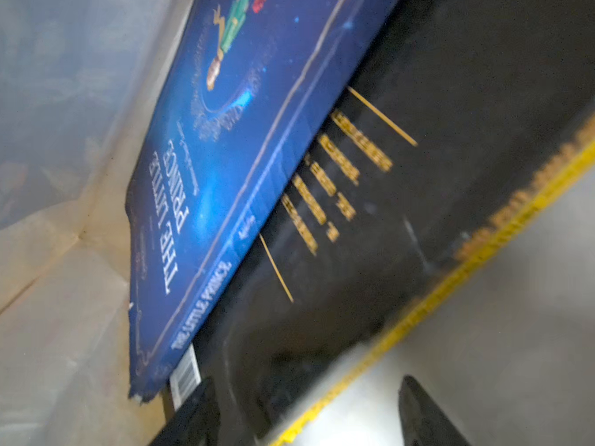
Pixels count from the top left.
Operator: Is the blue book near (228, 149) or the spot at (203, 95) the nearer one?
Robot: blue book near (228, 149)
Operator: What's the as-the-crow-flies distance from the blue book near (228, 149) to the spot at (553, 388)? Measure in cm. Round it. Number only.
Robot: 13
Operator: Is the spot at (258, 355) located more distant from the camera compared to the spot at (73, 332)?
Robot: no
